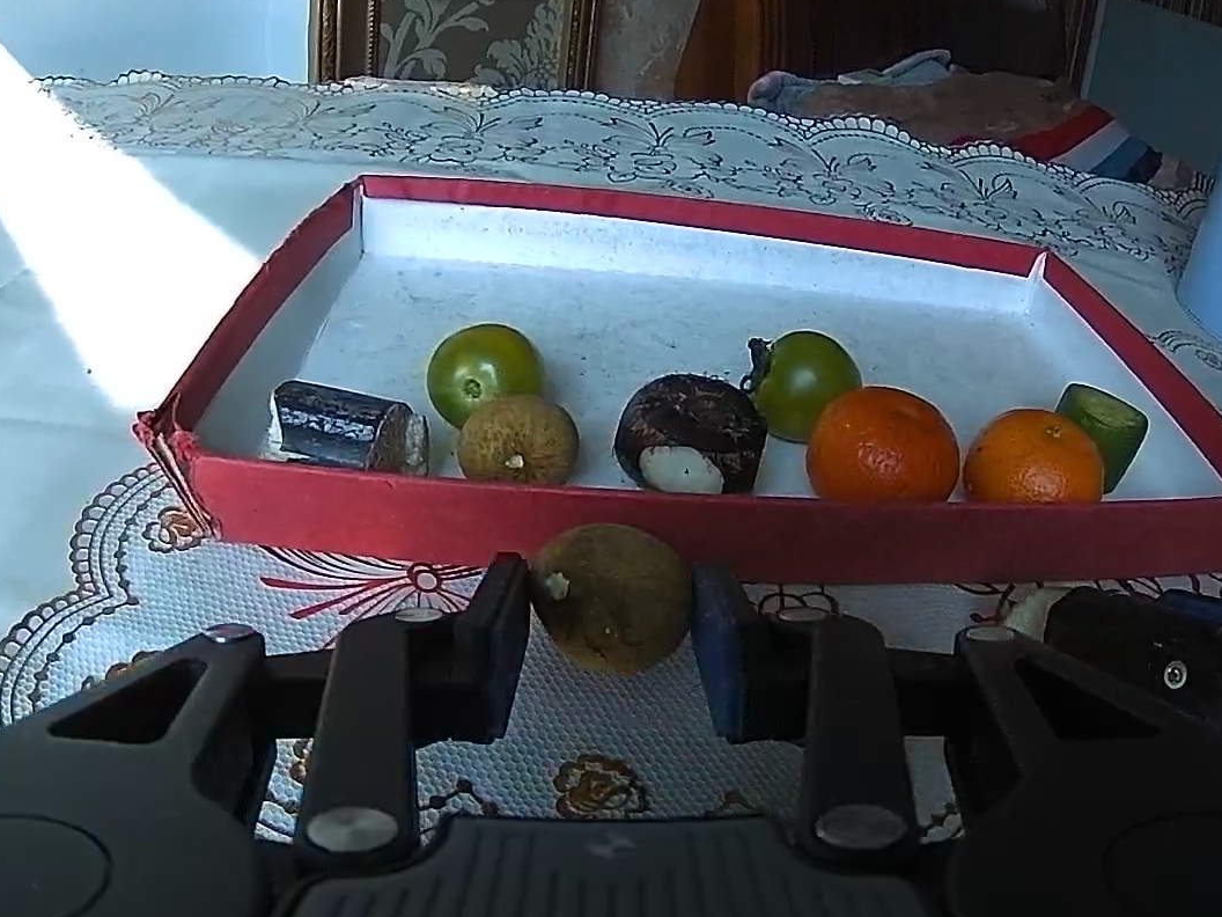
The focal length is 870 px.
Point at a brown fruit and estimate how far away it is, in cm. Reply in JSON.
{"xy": [517, 439], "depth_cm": 21.2}
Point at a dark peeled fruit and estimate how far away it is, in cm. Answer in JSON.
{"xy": [691, 434], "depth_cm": 22.2}
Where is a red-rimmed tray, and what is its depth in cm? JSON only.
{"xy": [627, 288], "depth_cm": 34.5}
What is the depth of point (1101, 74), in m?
3.062
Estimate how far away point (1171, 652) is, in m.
0.124
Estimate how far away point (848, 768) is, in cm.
6.8
